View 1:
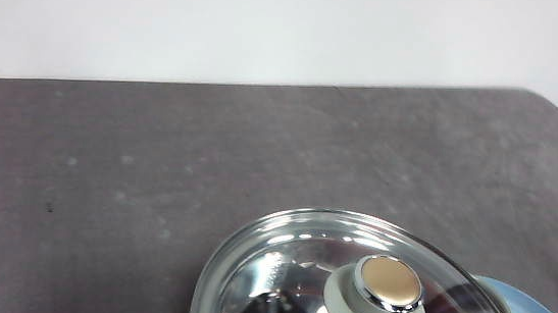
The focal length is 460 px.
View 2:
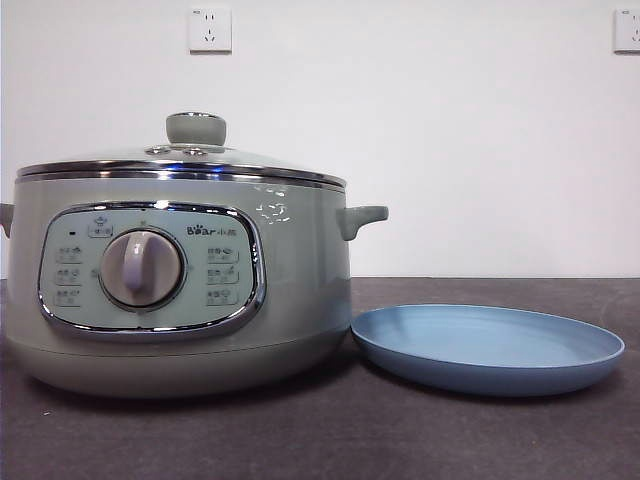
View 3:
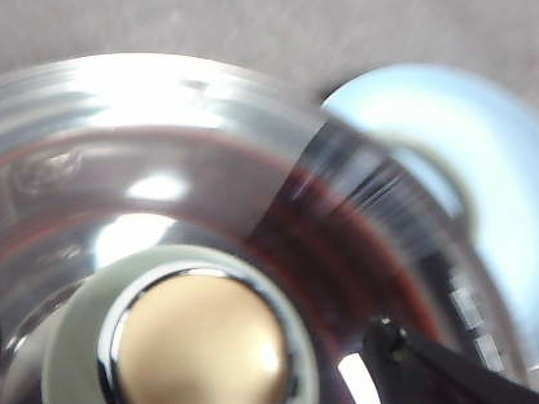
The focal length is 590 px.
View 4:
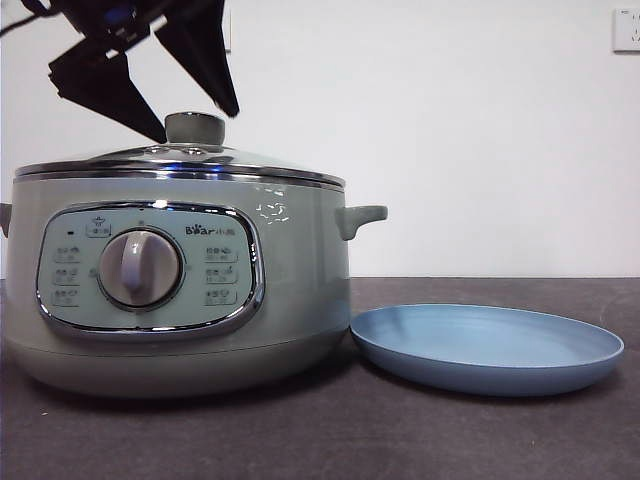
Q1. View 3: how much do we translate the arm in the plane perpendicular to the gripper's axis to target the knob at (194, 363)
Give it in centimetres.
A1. 0.2 centimetres right, then 0.2 centimetres down.

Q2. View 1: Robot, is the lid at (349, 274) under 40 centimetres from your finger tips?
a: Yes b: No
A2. a: Yes

